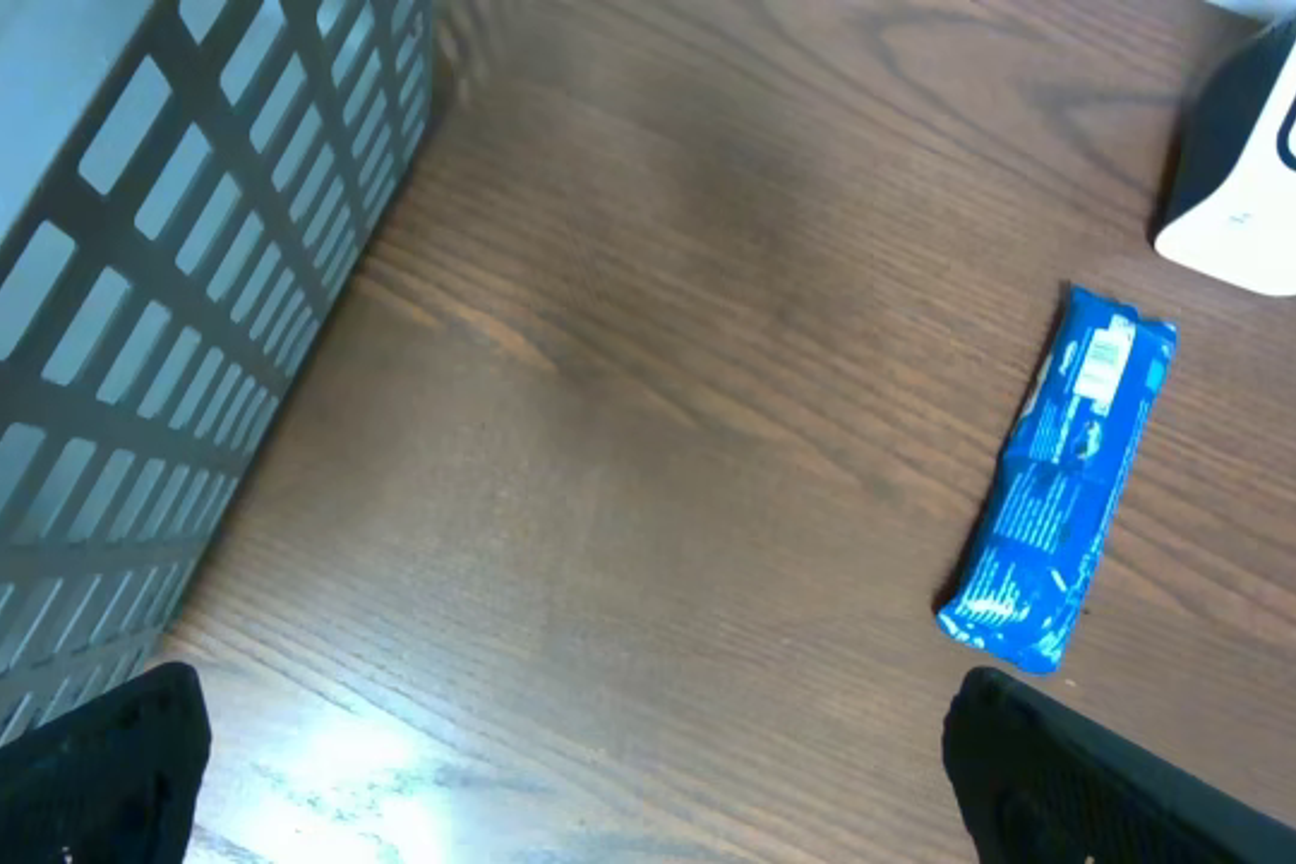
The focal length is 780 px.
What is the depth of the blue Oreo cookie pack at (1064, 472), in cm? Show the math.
Real size ≈ 18.3 cm
Edge pixels: (994, 653), (1129, 309)
Size in pixels = √((1129 - 994)² + (653 - 309)²) = 370 px
Depth = focal length × real size / size in pixels = 780 × 18.3 / 370 = 38.6 cm
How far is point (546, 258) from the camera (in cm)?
39.4
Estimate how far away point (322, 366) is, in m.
0.38
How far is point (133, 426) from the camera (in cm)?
20.2
